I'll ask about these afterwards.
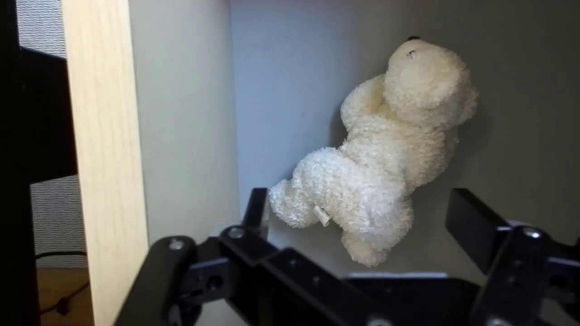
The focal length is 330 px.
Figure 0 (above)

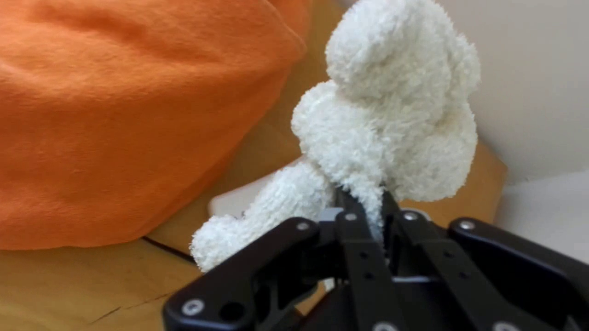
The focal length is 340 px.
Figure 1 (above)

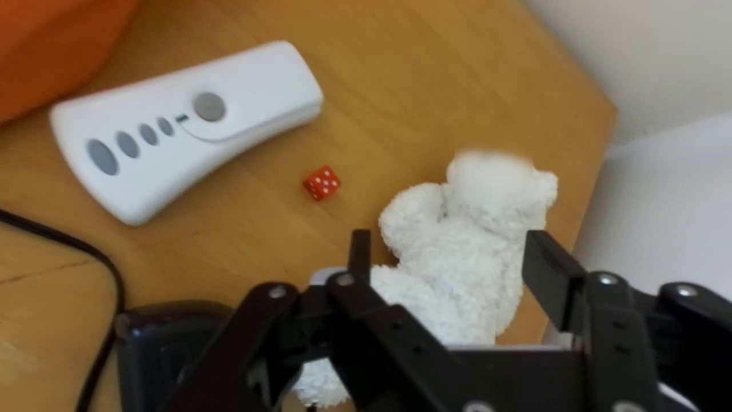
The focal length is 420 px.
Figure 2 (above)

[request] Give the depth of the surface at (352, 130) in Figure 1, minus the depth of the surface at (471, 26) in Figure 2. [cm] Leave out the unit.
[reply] -20.9
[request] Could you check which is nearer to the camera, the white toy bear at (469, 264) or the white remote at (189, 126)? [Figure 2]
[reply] white remote
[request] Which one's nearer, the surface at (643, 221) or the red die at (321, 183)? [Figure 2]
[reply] red die at (321, 183)
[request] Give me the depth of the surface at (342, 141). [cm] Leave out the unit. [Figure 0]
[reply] 31.6
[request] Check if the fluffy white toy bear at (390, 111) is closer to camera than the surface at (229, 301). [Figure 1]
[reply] No
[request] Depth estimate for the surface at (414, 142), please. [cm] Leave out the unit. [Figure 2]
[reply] 30.5
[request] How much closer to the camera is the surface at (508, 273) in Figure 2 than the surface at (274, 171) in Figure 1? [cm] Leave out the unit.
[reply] 10.1
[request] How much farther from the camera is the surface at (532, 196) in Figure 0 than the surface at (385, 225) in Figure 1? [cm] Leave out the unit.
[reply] 17.2
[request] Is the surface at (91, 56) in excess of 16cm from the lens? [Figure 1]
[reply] Yes
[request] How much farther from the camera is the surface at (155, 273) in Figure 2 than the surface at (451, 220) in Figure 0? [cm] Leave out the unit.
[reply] 5.7
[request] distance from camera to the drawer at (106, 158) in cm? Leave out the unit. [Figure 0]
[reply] 14.2
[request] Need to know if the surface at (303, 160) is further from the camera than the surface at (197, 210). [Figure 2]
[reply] Yes
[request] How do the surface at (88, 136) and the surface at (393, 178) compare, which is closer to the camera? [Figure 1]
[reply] surface at (393, 178)
